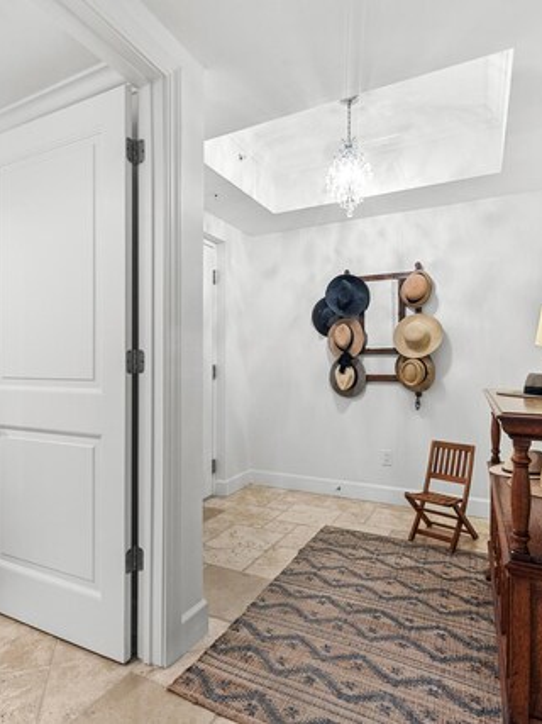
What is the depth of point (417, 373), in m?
3.36
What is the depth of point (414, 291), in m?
3.38
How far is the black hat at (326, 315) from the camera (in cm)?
377.7
